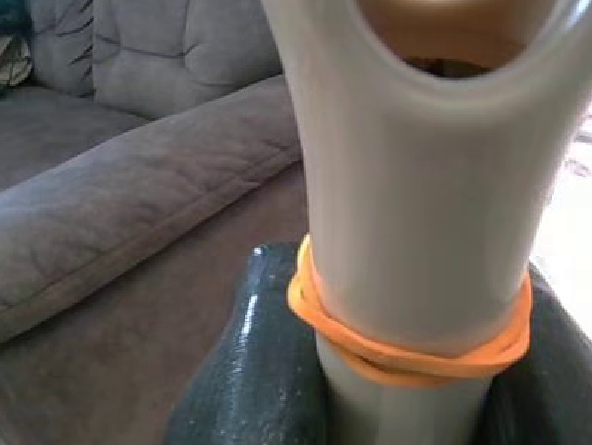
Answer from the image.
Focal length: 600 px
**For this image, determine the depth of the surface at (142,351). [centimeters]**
71.8

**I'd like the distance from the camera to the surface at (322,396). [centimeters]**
6.6

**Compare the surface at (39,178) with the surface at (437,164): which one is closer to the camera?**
surface at (437,164)

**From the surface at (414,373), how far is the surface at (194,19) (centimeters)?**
107.5

